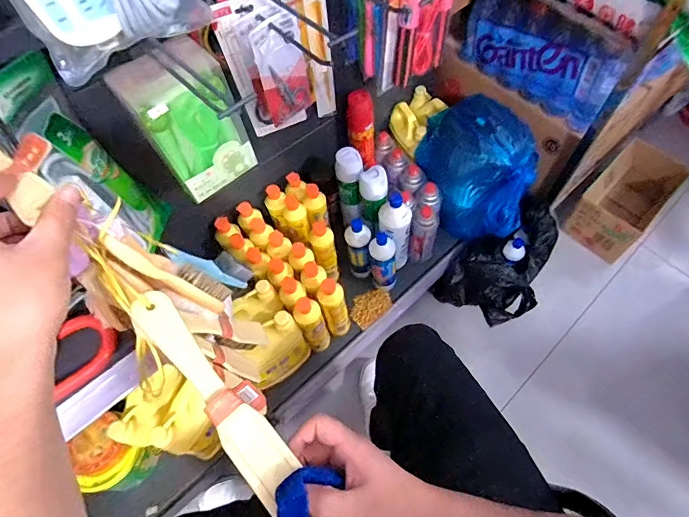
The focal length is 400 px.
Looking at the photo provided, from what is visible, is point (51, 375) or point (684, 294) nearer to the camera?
point (51, 375)

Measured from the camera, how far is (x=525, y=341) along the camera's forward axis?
1.174 metres

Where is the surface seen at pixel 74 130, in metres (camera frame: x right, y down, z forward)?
(-0.349, -0.166, 0.564)

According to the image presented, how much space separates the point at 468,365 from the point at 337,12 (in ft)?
3.123

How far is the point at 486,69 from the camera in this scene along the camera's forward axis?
3.342ft

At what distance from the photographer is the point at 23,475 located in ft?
0.750

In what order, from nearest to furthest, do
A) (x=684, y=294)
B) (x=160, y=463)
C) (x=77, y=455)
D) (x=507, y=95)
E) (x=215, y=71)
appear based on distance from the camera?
(x=215, y=71)
(x=77, y=455)
(x=160, y=463)
(x=507, y=95)
(x=684, y=294)

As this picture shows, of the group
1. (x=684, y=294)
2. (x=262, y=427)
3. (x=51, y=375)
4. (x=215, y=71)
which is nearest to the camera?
(x=51, y=375)

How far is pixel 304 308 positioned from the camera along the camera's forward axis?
2.593 ft

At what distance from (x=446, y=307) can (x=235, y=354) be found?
78.1 centimetres

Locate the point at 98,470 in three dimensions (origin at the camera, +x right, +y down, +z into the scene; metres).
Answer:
(-0.450, 0.392, 0.789)

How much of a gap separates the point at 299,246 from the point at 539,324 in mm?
804

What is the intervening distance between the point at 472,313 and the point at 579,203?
0.450 metres

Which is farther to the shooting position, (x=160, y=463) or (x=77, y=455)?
(x=160, y=463)

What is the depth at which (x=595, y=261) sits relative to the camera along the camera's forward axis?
116.9 cm

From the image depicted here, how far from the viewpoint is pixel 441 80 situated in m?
1.165

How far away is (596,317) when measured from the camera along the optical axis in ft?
4.238

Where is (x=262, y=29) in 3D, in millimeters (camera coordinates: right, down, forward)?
(-98, -278, 502)

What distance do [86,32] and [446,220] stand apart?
0.786m

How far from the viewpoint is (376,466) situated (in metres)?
0.312

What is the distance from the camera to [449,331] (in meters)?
1.165

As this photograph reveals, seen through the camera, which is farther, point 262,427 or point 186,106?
point 186,106

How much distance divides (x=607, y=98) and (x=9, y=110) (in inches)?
39.38
